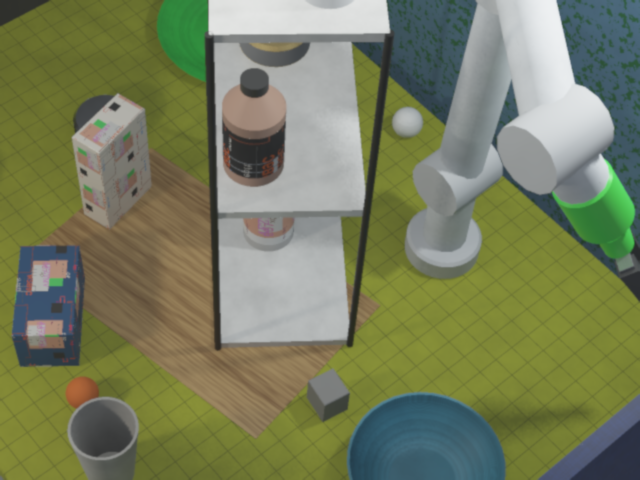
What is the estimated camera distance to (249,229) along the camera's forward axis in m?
1.730

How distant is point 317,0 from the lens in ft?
4.072

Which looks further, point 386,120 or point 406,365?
point 386,120

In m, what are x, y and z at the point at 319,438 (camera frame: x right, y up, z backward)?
(-0.001, -0.239, -1.614)

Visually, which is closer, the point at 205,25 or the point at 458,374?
the point at 458,374

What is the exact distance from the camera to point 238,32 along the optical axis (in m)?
1.225

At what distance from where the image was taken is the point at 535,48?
1.281m

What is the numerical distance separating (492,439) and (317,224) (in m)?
0.387

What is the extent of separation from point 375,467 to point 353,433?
0.175ft

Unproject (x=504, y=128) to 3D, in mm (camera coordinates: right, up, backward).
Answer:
(173, 105, -1257)

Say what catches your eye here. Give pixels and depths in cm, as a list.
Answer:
- cup (105,438): 156.4 cm
- box (113,160): 168.5 cm

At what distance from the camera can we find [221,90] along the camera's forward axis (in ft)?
5.073

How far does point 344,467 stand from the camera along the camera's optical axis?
1.594m

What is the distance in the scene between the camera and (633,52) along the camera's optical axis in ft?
5.146

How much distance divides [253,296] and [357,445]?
254mm

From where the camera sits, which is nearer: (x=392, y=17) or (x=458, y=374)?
(x=458, y=374)

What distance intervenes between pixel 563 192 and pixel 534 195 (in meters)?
0.593

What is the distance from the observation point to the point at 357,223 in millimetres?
1801
